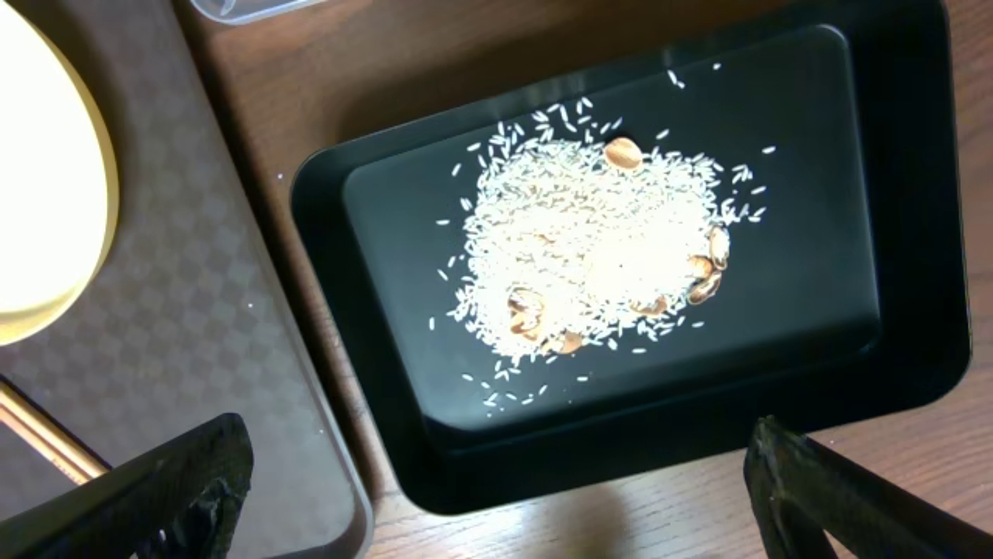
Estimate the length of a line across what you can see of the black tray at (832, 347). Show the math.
Physical size ≈ 27.1 cm
Opposite edges: (338, 328), (956, 181)
Size in the image = √((956 − 338)² + (328 − 181)²) = 635 px
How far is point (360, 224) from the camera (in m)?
0.253
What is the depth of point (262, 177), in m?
0.252
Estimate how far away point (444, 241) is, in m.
0.254
